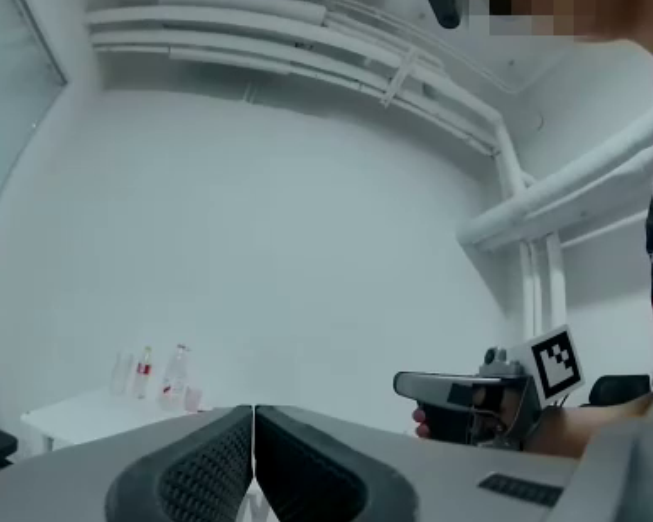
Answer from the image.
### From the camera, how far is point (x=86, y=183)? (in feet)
The range from the camera to point (x=86, y=183) is 3 feet.

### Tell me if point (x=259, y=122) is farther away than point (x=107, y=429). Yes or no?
yes

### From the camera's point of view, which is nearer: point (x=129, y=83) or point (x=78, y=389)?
Checking point (x=129, y=83) against point (x=78, y=389), the one with less depth is point (x=78, y=389).

